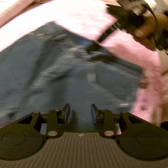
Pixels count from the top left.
Checking: how far is the surface at <132, 50> from my camera right now?
a: 197 millimetres
b: 567 millimetres
c: 334 millimetres
c
What depth would a depth sensor at the camera report for the surface at <21, 32>?
a: 158 millimetres
b: 328 millimetres
b
Does the camera see the surface at <57, 130> at a greater distance than the surface at <121, 34>?
a: Yes
b: No
b
Has the surface at <49, 14> got more than 170 millimetres of space between it and the camera?
a: No
b: Yes
b
How far off is the surface at <110, 113> from whoever took this picture?
a: 94 millimetres
b: 152 millimetres
c: 245 millimetres
a
Need depth of the surface at <77, 3> from the camera.
a: 761 millimetres
b: 1852 millimetres
c: 1188 millimetres
d: 488 millimetres
d
